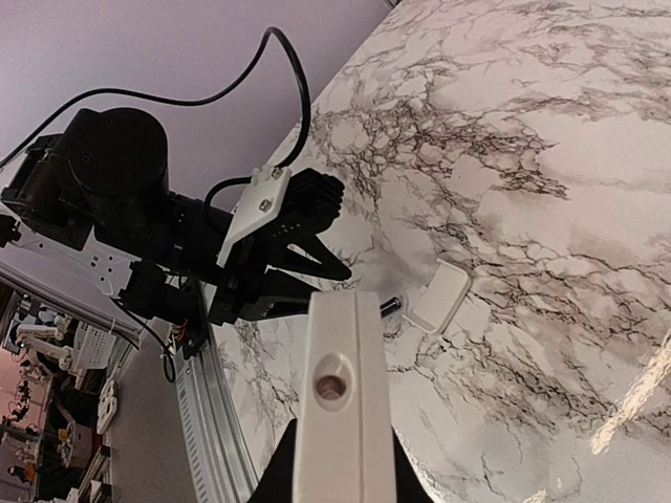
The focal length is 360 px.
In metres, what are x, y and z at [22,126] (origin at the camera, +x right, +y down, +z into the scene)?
(-0.603, -0.243, 0.508)

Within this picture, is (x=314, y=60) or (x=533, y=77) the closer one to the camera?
(x=533, y=77)

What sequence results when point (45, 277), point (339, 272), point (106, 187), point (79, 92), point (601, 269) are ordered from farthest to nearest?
point (45, 277)
point (79, 92)
point (339, 272)
point (601, 269)
point (106, 187)

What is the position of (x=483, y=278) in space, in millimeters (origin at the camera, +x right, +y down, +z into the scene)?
(119, 22, 257)

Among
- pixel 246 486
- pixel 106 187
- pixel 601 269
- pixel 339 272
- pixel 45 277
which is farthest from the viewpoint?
pixel 45 277

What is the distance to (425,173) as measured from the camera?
1.168 feet

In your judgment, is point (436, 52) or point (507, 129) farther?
point (436, 52)

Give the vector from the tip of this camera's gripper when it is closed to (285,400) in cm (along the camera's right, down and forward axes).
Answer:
(-4.5, 10.4, 25.3)

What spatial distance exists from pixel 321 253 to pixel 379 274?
0.265 ft

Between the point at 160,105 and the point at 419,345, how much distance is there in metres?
0.635

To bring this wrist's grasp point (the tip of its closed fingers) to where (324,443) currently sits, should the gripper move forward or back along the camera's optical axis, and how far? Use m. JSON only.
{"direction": "back", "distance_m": 0.040}

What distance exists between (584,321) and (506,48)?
326 mm

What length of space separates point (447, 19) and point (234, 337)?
0.578 meters

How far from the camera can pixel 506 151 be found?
29.1cm

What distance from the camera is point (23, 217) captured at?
0.209 metres

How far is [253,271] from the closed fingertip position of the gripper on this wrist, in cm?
16.0

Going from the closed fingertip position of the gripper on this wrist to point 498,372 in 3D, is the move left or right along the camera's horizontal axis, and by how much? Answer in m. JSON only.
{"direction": "right", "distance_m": 0.113}

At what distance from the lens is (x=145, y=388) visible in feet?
2.119

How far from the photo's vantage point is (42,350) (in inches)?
42.62

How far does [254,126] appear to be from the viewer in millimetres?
713

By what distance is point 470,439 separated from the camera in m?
0.205

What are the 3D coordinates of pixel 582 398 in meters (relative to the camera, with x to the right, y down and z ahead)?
(0.152, 0.089, 0.166)

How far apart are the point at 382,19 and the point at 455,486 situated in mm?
873

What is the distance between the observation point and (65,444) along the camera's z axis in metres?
1.689

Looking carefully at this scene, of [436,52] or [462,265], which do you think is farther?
[436,52]

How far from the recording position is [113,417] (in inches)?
28.68

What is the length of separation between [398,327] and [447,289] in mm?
52
